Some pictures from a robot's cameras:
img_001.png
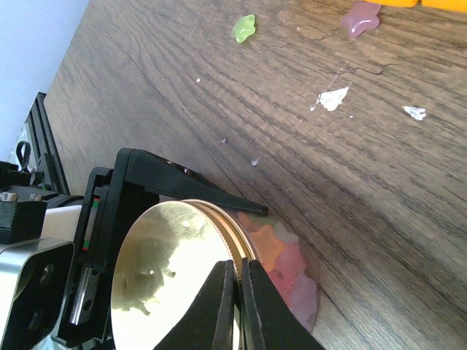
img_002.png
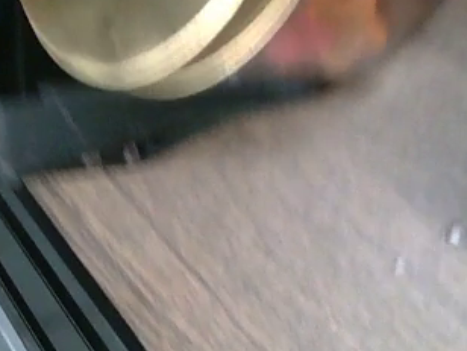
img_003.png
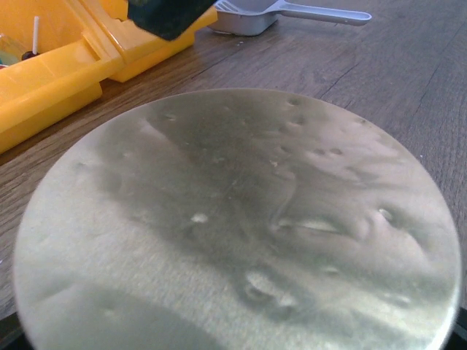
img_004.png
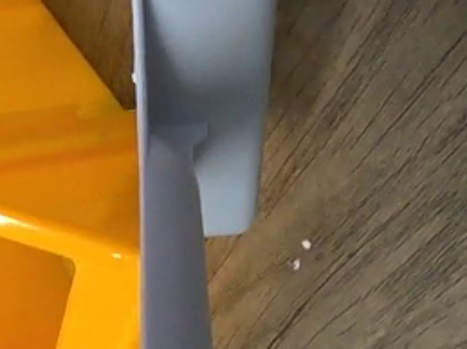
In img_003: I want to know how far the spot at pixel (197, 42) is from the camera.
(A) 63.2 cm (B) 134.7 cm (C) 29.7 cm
C
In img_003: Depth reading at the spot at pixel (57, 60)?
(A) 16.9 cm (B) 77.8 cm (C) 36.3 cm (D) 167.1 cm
A
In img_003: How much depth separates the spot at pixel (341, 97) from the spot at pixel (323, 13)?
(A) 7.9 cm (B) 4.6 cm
A
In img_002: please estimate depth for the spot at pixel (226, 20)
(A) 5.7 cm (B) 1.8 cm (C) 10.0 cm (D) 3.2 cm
C
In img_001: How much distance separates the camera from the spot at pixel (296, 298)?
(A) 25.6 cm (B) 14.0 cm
B
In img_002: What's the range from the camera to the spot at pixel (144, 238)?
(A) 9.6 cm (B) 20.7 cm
B
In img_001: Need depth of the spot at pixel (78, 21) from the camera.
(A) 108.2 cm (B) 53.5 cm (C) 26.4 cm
B
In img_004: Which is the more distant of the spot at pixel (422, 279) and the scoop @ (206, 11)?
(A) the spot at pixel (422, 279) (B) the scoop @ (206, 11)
A
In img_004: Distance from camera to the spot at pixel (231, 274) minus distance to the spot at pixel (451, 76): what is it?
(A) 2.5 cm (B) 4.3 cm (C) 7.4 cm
C
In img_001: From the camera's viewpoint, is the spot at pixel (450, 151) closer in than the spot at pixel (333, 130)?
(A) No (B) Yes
B
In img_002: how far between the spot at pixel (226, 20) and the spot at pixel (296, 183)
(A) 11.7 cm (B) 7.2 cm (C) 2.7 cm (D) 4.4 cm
B
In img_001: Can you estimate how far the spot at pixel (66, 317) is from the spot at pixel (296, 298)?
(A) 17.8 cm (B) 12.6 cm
B
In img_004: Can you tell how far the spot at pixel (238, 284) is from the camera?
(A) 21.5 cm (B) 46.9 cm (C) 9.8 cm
A
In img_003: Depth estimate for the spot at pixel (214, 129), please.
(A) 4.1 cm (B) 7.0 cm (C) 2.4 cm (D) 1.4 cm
B
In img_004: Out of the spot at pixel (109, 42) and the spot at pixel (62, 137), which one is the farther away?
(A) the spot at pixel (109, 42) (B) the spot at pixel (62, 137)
A
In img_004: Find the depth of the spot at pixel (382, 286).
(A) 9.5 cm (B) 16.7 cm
B
